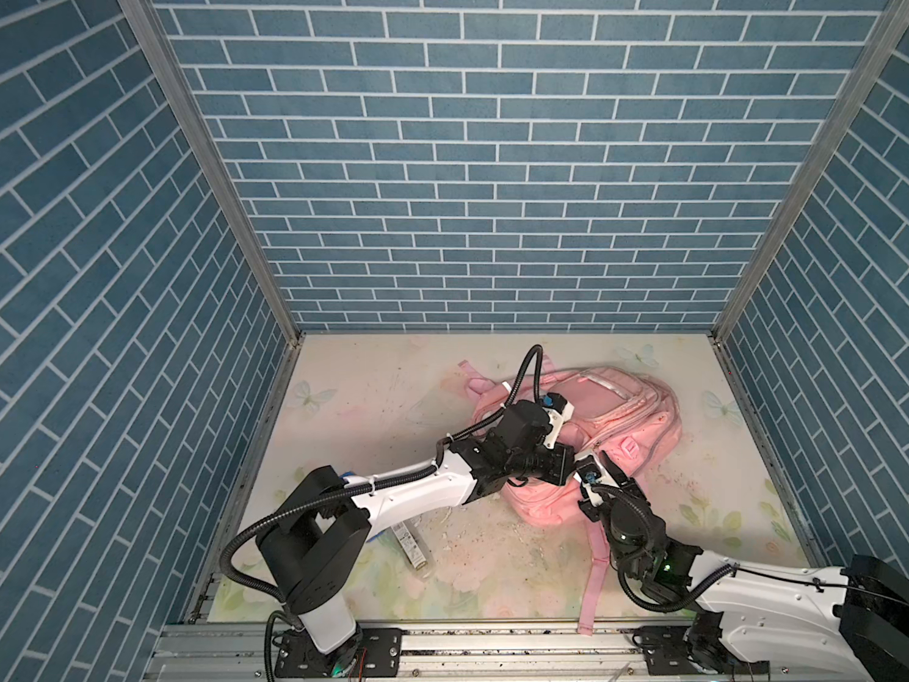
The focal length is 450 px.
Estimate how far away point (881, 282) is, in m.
0.76
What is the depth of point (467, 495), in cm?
60.9
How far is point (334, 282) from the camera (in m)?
1.14
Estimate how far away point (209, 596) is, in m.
0.82
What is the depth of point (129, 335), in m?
0.70
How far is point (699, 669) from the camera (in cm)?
73.0
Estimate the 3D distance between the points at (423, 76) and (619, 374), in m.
0.67
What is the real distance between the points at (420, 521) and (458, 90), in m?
0.82
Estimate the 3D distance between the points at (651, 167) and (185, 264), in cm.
92.6
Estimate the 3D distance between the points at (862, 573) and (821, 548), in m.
0.55
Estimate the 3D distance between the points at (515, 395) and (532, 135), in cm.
53.7
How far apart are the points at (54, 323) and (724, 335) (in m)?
1.39
